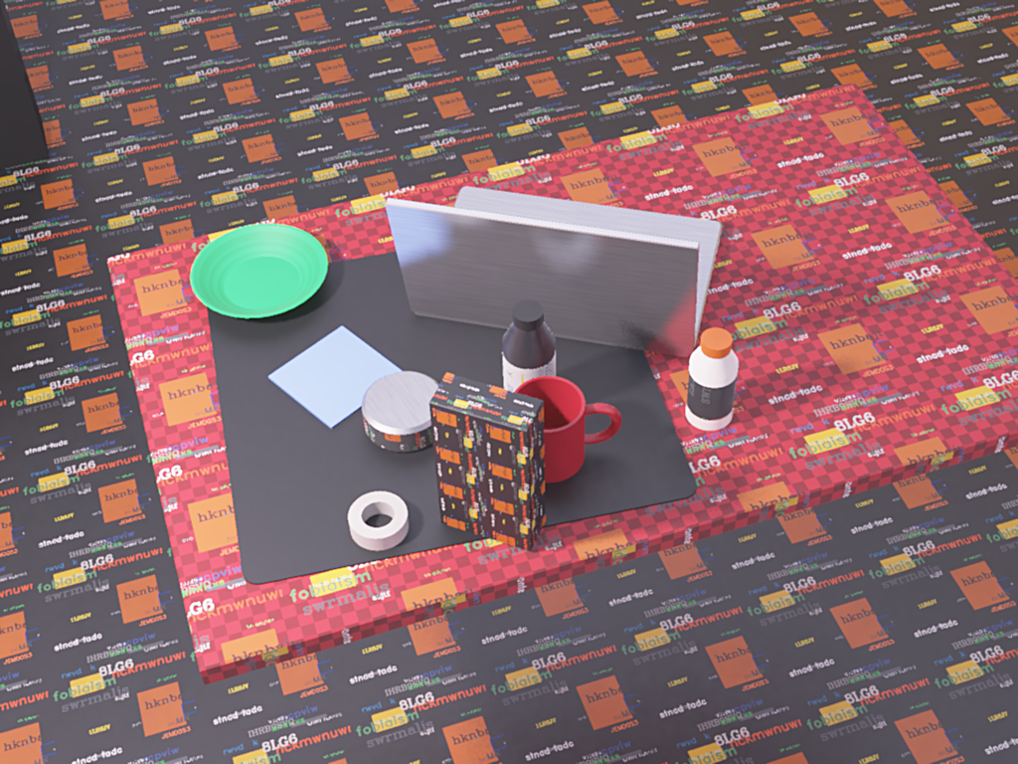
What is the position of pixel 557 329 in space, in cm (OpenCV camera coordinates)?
(5.1, -5.5, 161.3)

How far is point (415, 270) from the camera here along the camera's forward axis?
1.577 m

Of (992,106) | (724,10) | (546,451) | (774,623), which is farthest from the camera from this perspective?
(724,10)

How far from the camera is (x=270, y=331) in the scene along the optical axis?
1646 millimetres

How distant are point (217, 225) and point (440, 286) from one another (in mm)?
1386

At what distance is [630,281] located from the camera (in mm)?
1503

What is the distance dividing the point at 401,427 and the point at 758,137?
637 mm

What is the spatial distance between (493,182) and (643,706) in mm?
806

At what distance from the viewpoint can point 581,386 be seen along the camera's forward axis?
157.9cm

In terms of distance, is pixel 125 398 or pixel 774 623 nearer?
pixel 774 623

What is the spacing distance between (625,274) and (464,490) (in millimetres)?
273

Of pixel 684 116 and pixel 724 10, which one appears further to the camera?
pixel 724 10

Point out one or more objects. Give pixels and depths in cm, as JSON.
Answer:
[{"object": "mug", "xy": [562, 413], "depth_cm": 151.7}]

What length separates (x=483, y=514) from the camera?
142.5 cm

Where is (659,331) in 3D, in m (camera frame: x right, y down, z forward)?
(0.156, -0.052, 1.570)

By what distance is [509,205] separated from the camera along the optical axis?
5.763 feet

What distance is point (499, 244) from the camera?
150.1 centimetres

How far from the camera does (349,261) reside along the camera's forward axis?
5.638 ft
